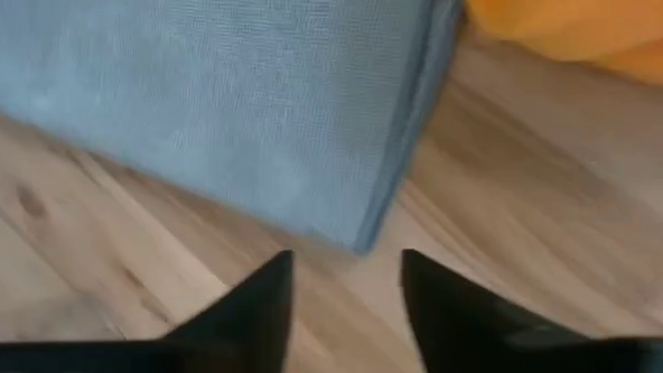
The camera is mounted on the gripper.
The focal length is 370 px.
Operator: If the image is split into two equal columns numbered 0 and 1 from the left, which holds the orange towel at x=605, y=33, column 1 or column 0?
Robot: column 1
Operator: Turning the camera which way, right or left, would fail to move the orange towel at x=605, y=33 toward the centre of the frame?
Robot: left
